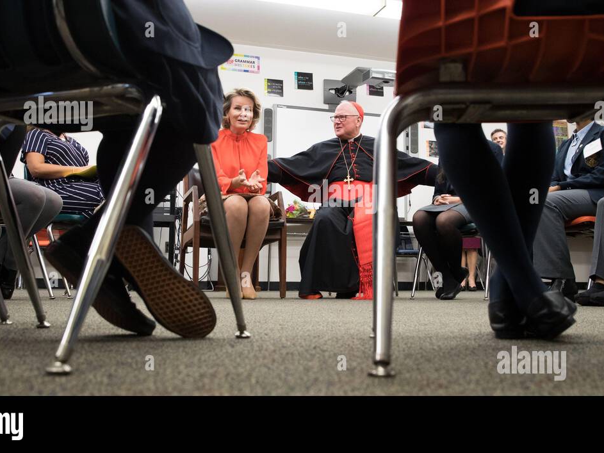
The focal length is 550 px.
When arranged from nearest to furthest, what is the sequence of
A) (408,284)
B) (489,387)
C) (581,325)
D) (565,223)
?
1. (489,387)
2. (581,325)
3. (565,223)
4. (408,284)

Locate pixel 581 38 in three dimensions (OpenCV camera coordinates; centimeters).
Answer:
(29, -20, 56)

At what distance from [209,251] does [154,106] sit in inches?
177

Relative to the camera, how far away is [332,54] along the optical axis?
6.12 metres

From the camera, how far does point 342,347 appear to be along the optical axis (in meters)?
0.79

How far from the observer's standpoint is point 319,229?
124 inches

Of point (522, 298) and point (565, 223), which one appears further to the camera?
point (565, 223)

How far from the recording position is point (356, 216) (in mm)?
3095

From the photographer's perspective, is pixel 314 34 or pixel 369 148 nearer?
pixel 369 148

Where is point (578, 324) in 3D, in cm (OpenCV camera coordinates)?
(63, 22, 121)

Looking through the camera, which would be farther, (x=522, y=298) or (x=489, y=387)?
(x=522, y=298)

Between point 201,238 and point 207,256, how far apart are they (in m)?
2.11

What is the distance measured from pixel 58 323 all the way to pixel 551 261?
1996 mm

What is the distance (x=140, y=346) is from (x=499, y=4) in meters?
0.64

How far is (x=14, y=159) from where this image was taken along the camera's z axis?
5.16 ft

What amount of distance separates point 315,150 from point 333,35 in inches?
109

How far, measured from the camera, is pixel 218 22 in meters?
5.49

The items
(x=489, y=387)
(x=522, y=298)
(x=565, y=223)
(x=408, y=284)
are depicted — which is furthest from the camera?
(x=408, y=284)

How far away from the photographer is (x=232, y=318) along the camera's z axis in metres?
1.47

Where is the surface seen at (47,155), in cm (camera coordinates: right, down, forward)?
(-136, -38, 305)

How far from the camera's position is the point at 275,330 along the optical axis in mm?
1088

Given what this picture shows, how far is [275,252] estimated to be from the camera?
17.1 ft

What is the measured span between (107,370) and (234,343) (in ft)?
0.93
